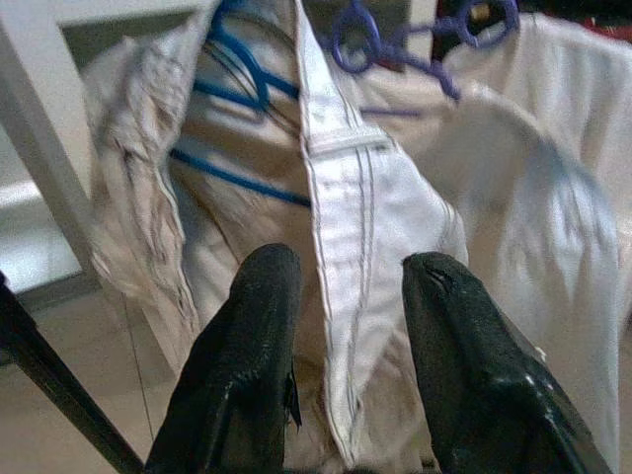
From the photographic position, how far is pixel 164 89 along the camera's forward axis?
231mm

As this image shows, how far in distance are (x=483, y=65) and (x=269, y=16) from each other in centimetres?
19.1

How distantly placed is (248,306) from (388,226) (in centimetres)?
14.8

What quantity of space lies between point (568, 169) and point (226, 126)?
0.279 m

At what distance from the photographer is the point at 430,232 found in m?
0.225

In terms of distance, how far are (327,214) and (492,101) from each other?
21.3 centimetres

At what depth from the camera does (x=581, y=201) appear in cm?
33.8

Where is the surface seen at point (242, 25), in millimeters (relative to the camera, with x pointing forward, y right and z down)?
(220, -42, -117)

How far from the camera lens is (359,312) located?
0.220 m

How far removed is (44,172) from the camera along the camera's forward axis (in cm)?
89.5

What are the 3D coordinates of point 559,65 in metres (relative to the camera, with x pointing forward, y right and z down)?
(0.300, 0.182, -0.129)

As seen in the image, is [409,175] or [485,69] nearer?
[409,175]

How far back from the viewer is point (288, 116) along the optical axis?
0.230 meters

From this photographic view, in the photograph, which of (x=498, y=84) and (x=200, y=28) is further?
(x=498, y=84)

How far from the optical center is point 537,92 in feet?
1.023

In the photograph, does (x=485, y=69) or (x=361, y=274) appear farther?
(x=485, y=69)

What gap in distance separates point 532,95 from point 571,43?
0.134ft

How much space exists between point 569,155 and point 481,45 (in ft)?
0.378

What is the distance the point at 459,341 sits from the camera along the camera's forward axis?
6.6 centimetres

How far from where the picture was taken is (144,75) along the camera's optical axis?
9.29 inches

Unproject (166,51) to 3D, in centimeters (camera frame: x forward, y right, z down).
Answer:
(22.5, -8.6, -10.4)
